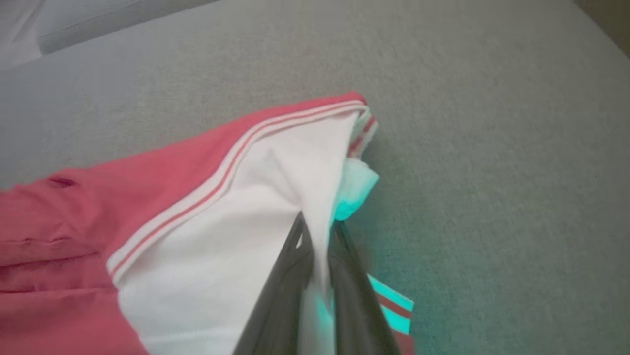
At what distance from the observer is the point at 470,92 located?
17.6cm

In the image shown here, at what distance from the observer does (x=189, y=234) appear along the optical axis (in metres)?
0.150

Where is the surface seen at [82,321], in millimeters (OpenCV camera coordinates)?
(-157, 83, 155)

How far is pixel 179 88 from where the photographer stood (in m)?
0.213

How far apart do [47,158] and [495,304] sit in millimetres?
357

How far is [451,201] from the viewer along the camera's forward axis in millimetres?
148

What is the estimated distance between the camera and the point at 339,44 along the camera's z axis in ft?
0.692

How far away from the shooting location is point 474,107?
0.558 feet

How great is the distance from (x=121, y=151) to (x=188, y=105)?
0.066 metres

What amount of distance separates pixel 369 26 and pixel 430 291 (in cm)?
22.4

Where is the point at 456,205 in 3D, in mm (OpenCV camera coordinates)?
(86, 5, 147)

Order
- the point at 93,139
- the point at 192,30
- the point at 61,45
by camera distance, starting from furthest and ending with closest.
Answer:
the point at 61,45 → the point at 192,30 → the point at 93,139

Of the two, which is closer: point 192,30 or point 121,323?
point 121,323

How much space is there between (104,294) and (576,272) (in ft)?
0.966

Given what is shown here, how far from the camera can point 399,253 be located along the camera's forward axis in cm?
14.2

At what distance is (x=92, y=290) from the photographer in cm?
16.4

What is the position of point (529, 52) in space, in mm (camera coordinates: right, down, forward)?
(171, -116, 184)

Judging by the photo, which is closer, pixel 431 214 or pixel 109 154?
pixel 431 214

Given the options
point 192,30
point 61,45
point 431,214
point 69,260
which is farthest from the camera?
point 61,45

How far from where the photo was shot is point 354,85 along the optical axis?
190 millimetres

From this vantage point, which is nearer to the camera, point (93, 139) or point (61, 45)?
point (93, 139)

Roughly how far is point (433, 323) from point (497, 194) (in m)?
0.086

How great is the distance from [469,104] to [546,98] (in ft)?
0.180
